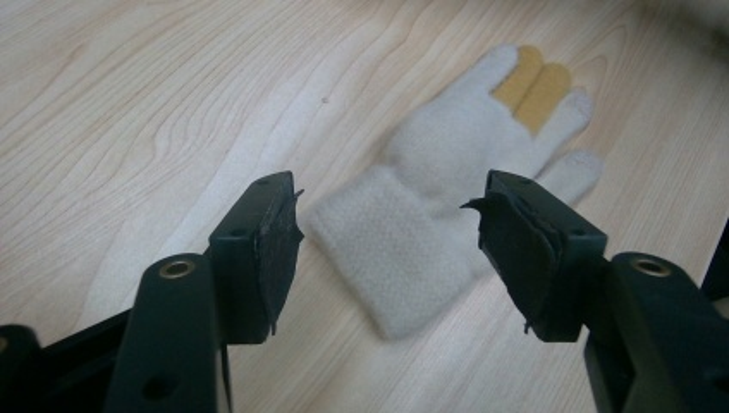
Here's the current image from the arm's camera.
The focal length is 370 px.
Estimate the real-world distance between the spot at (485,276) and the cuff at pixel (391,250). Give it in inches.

Close to 2 inches.

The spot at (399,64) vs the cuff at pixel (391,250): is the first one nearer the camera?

No

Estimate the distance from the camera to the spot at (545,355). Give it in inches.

The depth is 7 inches.

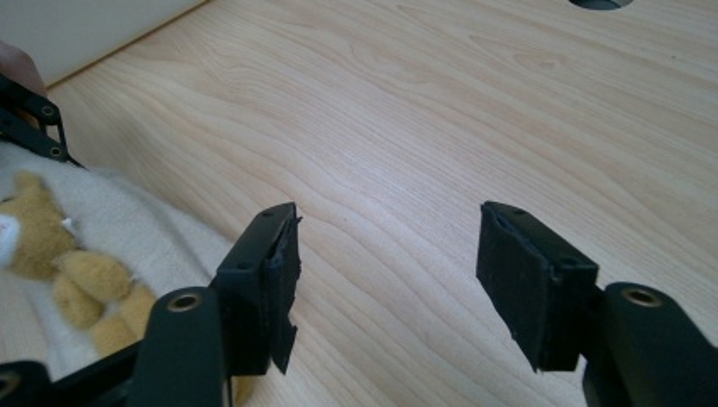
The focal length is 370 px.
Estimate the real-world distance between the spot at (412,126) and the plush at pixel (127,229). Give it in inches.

Close to 7 inches.

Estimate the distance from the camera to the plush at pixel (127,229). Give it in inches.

The depth is 7 inches.

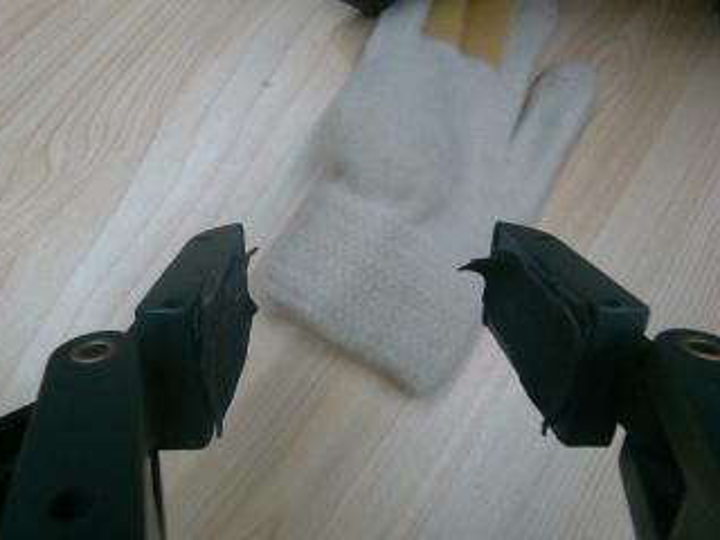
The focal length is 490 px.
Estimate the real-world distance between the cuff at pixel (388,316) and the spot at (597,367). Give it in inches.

Close to 4 inches.

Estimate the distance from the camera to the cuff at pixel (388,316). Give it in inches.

The depth is 7 inches.

